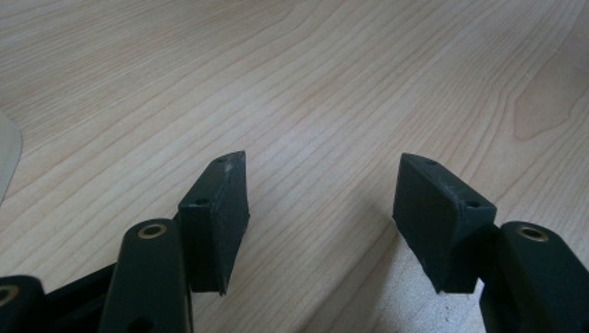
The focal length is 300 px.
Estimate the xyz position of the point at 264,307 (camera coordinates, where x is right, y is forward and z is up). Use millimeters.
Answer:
(-9, 93, -43)

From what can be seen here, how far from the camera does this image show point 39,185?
10.8cm

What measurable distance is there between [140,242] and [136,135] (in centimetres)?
7.2

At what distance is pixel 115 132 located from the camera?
121mm

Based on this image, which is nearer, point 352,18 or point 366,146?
point 366,146

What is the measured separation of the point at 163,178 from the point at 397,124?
99mm

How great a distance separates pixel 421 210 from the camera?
81 millimetres

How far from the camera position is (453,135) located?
0.130m

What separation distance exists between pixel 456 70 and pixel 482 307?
12.1 centimetres

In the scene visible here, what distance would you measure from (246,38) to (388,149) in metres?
0.091

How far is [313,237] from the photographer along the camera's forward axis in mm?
104

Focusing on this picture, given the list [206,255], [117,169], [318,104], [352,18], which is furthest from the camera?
[352,18]

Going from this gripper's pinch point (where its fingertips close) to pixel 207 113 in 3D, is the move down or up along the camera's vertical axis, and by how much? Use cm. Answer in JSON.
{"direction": "up", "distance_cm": 3.0}

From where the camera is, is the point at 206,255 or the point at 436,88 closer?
the point at 206,255

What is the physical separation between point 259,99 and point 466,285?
0.336 feet

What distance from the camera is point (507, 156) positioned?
12.6cm

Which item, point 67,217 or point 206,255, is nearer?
point 206,255

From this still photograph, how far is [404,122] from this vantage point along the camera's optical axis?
5.18 inches

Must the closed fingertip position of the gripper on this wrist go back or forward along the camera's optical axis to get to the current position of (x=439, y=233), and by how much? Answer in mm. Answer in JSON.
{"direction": "back", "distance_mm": 40}

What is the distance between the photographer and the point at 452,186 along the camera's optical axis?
0.074 m

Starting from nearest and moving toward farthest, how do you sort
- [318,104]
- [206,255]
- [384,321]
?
[206,255]
[384,321]
[318,104]

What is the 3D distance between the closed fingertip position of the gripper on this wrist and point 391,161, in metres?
0.032

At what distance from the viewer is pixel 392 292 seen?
9.7cm

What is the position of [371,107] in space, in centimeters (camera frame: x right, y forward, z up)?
(3.4, 13.5, 2.7)

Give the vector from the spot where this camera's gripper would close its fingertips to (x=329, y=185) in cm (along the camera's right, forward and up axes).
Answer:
(0.4, 0.1, 0.1)

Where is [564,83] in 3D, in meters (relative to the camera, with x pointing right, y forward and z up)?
(0.136, 0.151, 0.042)

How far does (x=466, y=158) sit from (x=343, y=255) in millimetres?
68
